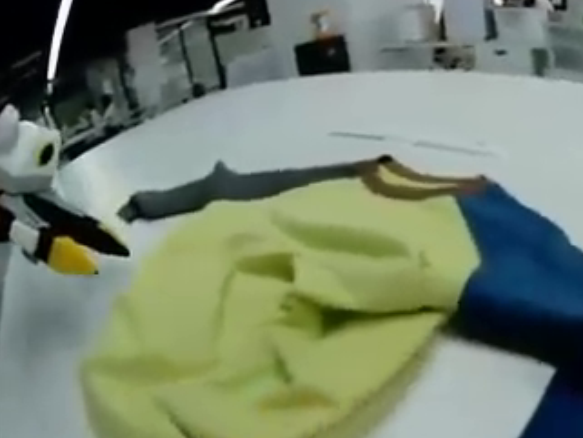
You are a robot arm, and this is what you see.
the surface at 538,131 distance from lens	43.2 cm
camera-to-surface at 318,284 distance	21.6 cm
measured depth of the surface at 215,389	20.1 cm
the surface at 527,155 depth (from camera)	37.2 cm
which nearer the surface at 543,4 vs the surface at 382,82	the surface at 382,82
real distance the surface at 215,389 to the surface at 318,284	8.5 cm
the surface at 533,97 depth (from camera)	60.1 cm
